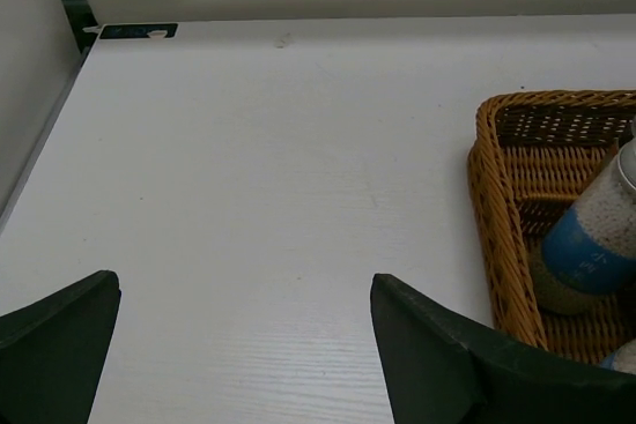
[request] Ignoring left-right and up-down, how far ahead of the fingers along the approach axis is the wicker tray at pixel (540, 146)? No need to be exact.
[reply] 11 in.
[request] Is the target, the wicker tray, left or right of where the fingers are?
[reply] Right.
